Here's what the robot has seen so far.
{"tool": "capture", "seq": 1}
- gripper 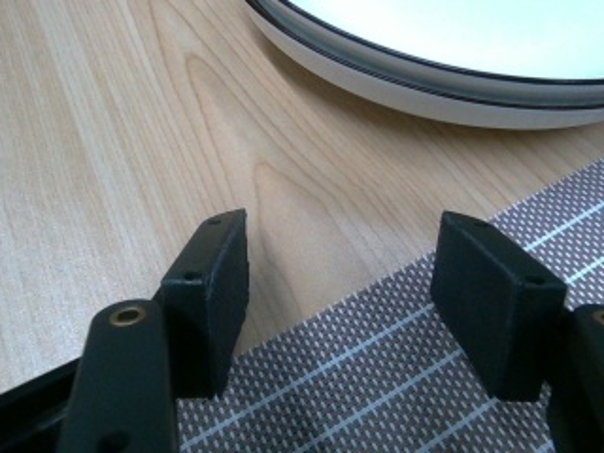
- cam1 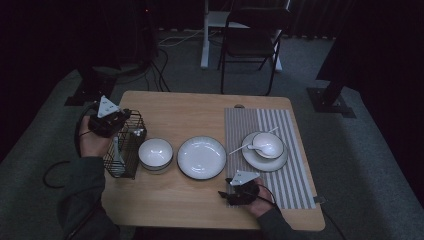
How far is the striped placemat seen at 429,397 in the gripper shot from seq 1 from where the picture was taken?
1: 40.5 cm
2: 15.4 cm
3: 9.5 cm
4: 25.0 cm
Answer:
3
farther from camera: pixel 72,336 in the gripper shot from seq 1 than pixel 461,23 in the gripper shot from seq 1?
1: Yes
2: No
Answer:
2
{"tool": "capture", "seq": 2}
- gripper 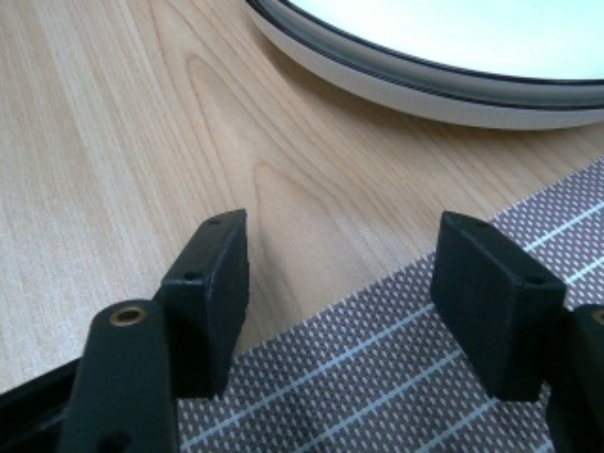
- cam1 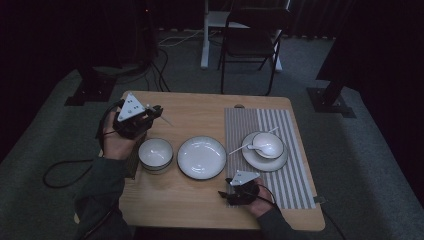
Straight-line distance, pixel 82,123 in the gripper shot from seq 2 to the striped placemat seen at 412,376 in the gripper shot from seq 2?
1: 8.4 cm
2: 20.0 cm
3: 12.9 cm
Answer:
3
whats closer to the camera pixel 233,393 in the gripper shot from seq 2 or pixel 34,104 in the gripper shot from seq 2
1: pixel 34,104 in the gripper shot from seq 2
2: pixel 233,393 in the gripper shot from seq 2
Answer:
2
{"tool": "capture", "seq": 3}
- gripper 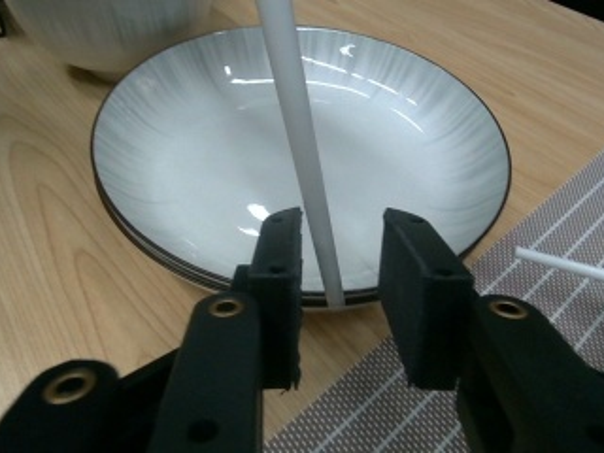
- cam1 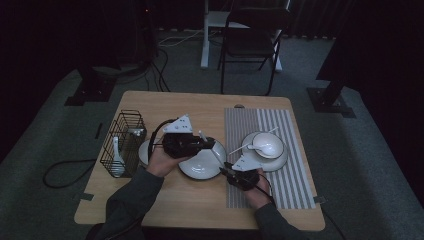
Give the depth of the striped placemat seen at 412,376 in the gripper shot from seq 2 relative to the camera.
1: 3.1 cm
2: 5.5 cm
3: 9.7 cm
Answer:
3
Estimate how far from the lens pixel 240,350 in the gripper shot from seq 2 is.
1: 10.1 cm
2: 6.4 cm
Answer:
1
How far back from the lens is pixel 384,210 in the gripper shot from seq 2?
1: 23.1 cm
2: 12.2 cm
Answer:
2
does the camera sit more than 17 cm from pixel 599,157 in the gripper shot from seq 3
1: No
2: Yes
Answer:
2
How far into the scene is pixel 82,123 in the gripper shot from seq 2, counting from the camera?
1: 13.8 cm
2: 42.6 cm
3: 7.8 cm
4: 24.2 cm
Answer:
1
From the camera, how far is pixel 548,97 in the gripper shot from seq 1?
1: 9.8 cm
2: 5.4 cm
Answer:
1
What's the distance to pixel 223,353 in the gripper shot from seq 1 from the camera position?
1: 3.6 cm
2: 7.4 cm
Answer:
2
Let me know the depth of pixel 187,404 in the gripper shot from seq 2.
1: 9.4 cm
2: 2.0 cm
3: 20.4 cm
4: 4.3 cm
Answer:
1
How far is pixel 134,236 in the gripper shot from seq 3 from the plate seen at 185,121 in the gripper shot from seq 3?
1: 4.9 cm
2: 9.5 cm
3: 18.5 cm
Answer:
2
